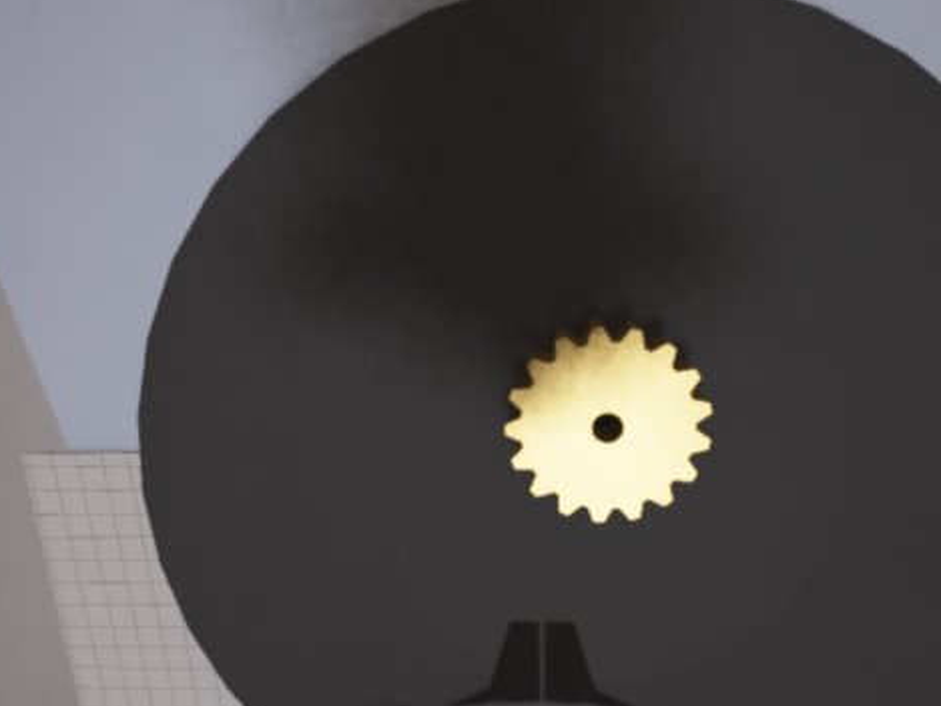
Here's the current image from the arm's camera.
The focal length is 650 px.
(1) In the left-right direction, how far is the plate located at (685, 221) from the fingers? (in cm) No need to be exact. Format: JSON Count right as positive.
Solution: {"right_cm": 4}
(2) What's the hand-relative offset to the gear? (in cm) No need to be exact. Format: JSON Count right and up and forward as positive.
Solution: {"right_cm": 2, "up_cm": 2, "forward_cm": 6}
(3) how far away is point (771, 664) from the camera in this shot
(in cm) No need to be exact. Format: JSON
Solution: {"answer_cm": 20}
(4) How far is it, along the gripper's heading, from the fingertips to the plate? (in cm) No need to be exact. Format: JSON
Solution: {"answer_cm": 7}
